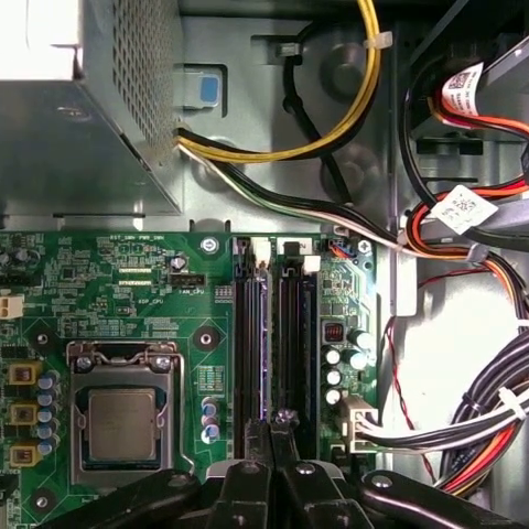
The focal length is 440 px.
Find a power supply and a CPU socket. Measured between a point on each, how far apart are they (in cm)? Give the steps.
Power supply: pixel (12, 122), depth ≈ 8.0 cm
CPU socket: pixel (128, 424), depth ≈ 19.6 cm
Difference in the image plane ≈ 9.7 cm
Depth difference = 19.6 − 8.0 = 11.6 cm
Straight-line distance = √(difference in the image plane² + depth difference²) = √(9.7² + 11.6²) = 15.1 cm
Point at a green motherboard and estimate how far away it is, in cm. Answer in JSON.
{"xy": [144, 299], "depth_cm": 20.3}
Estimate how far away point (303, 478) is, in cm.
9.9
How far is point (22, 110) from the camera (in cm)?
7.3
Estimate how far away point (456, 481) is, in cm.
15.7
